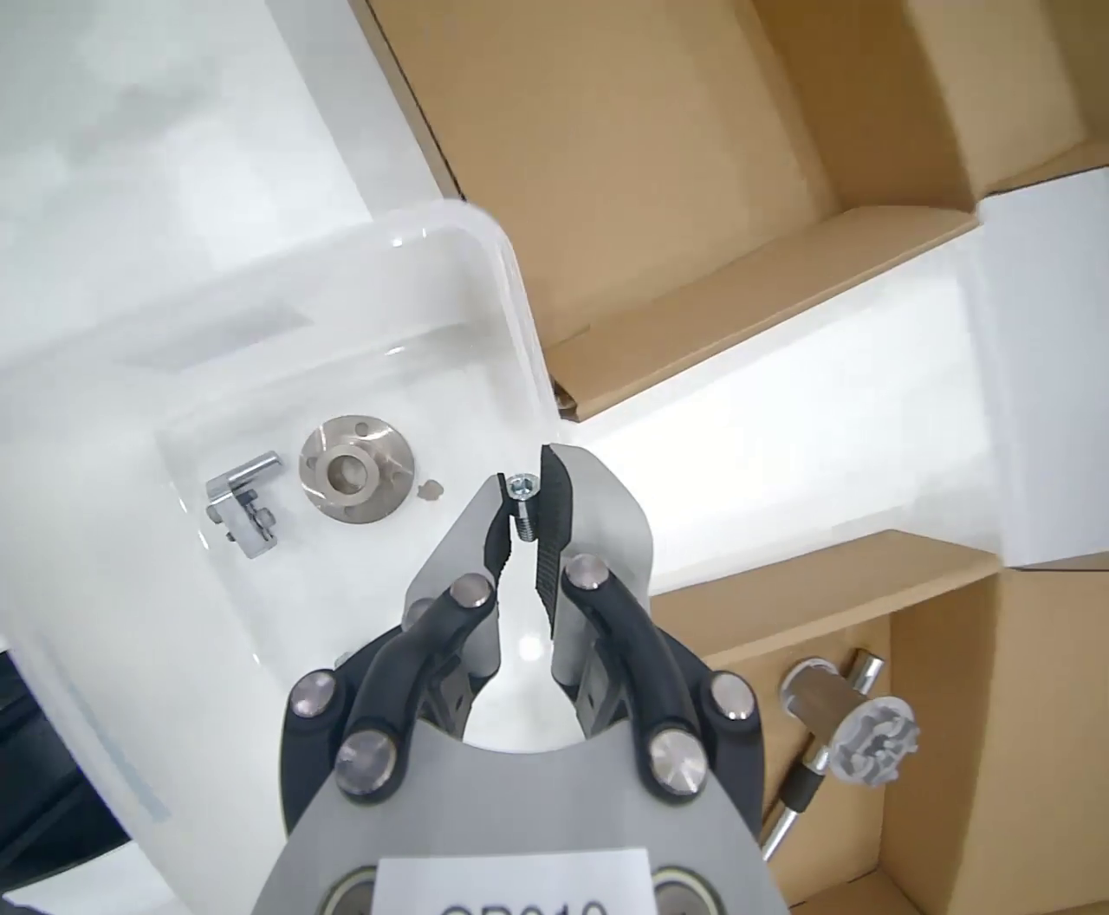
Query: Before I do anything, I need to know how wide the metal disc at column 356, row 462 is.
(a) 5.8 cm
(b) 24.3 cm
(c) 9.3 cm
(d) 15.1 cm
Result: a
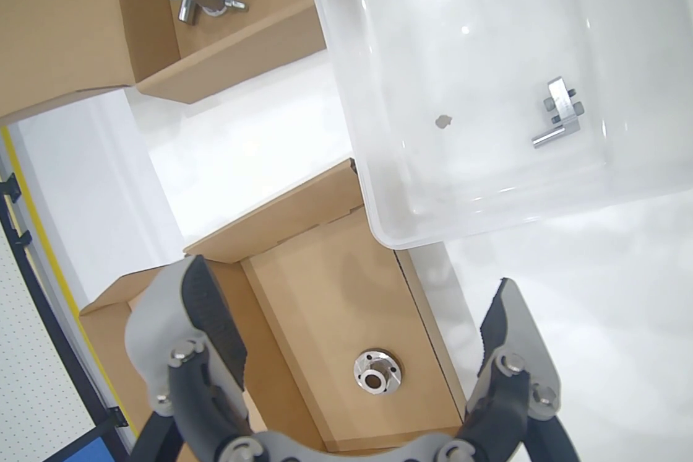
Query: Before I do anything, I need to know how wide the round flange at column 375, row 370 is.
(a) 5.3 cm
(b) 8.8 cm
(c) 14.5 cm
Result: a
